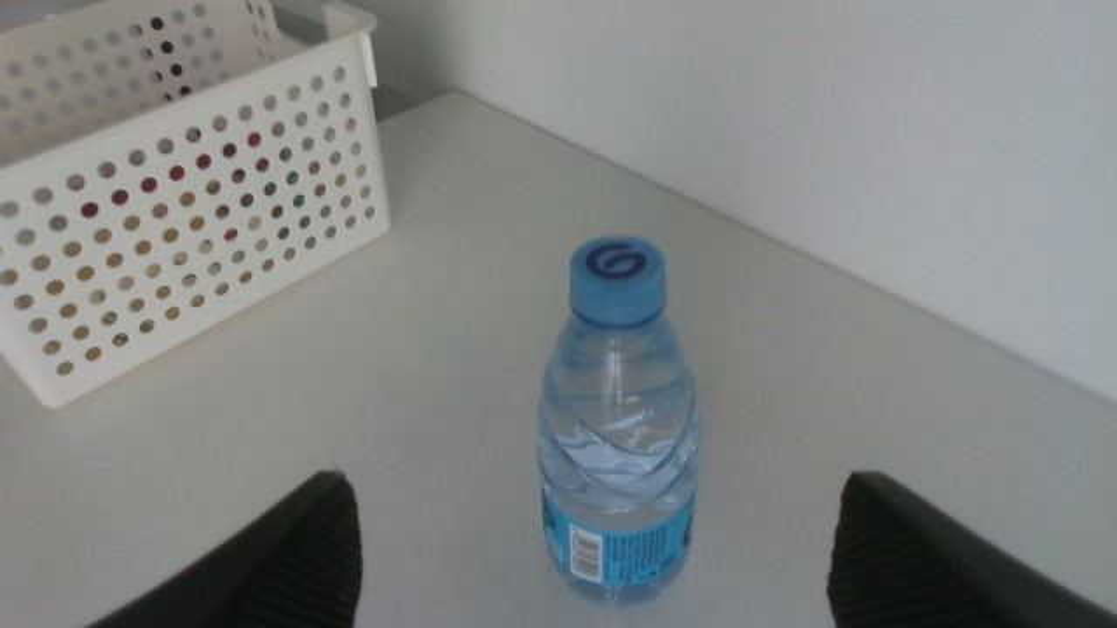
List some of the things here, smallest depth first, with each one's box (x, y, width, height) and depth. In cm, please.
clear plastic water bottle: [538, 237, 162, 367]; 27.2 cm
white plastic basket: [0, 0, 389, 406]; 41.1 cm

